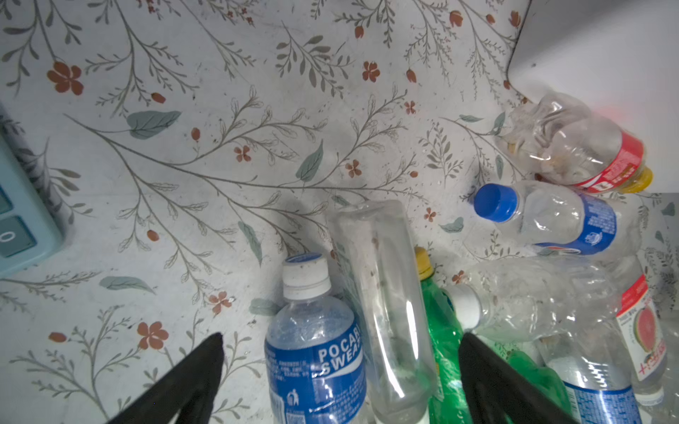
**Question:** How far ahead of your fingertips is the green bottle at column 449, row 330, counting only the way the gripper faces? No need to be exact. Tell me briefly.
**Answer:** That'd be 50 mm.

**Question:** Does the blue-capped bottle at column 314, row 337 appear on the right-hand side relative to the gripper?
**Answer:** no

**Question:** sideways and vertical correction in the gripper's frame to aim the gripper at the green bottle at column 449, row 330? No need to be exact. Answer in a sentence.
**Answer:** The gripper should go 76 mm to the right and 53 mm down.

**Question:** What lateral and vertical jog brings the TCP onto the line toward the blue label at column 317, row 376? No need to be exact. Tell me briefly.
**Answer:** Adjust 12 mm to the left and 48 mm down.

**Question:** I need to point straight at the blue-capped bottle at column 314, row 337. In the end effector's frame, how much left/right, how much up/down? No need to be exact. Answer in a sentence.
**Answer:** The gripper should go 13 mm to the left and 34 mm down.

